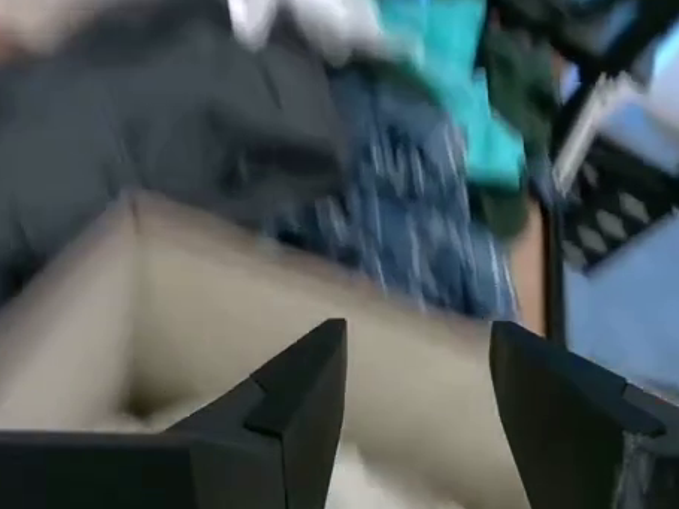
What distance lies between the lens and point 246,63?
358 mm

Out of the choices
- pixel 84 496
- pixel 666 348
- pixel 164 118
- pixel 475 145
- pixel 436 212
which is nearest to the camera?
pixel 84 496

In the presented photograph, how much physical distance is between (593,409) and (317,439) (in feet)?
0.139

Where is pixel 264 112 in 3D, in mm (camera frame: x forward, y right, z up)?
(314, -48, 91)

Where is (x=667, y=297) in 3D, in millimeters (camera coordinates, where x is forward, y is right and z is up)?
(2023, 1429, -188)

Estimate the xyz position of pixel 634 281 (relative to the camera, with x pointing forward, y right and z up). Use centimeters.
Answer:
(199.0, 125.9, -11.4)

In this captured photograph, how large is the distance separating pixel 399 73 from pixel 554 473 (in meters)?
0.403

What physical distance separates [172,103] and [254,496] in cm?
28.6

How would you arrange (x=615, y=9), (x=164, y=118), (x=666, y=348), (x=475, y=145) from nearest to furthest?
(x=164, y=118), (x=475, y=145), (x=615, y=9), (x=666, y=348)

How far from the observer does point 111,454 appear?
0.118ft

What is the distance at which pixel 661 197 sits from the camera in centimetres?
69.4

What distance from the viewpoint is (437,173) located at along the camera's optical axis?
387 millimetres

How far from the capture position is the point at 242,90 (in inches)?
13.00

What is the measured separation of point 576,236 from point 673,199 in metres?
0.154

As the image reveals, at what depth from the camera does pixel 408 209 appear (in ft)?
1.167

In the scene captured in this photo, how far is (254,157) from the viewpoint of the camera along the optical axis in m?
0.310

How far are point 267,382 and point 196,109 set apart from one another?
0.259m

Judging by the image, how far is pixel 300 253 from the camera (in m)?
0.301

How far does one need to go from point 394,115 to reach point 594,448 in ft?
1.210

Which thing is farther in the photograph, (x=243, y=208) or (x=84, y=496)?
(x=243, y=208)

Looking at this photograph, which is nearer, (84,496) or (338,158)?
(84,496)

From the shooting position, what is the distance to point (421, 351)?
189 mm

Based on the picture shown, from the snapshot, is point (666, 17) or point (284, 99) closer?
point (284, 99)
